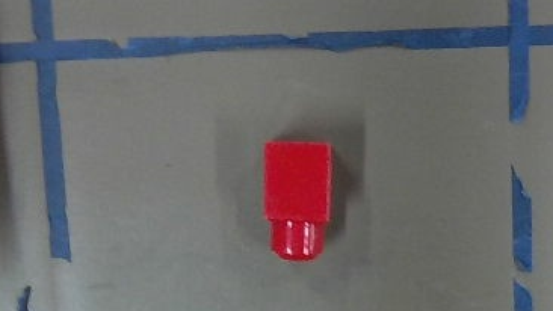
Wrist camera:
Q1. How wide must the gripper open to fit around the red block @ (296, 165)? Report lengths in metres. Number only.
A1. 0.030

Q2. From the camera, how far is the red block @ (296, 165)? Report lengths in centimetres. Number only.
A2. 32.5

